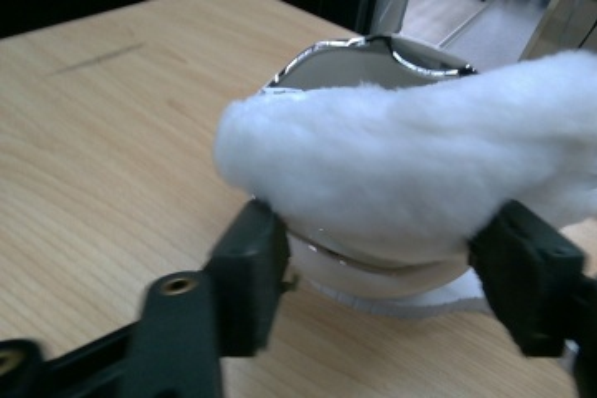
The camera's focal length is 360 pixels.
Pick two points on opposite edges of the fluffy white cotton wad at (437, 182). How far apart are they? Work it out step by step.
Physical span: about 4.5 cm
Opposite edges: (424, 87), (448, 258)
Apparent span = sqrt((448 - 424)^2 + (258 - 87)^2) = 173 px
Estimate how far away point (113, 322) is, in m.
0.178
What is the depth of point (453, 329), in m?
0.208
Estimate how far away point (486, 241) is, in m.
0.088
